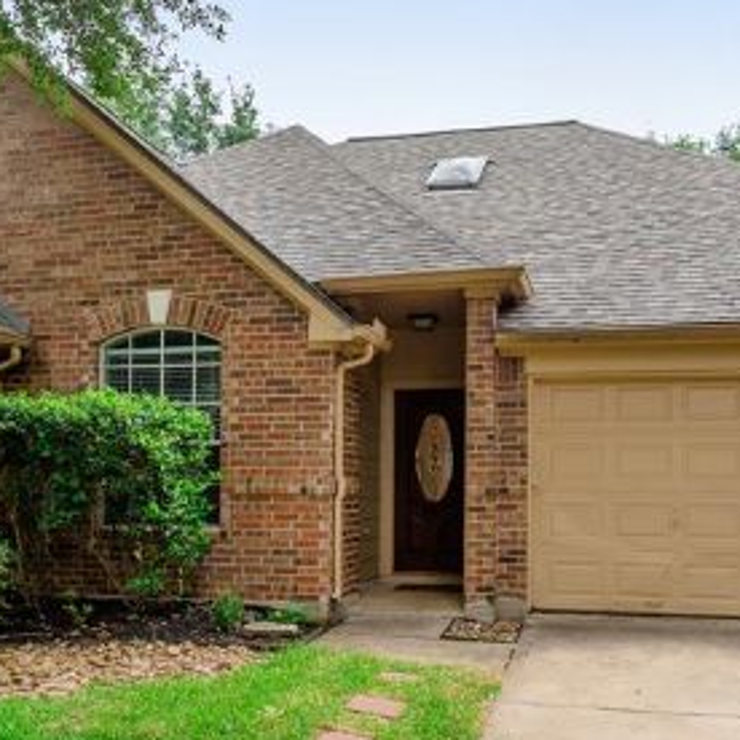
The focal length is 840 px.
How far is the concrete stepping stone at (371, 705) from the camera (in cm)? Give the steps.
Endpoints: (348, 699), (402, 713)
Real size ≈ 32.3 cm
Size in pixels = sqrt((402 - 348)^2 + (713 - 699)^2) = 56 px
Depth = focal length * real size / size in pixels = 840 * 32.3 / 56 = 484.5 cm
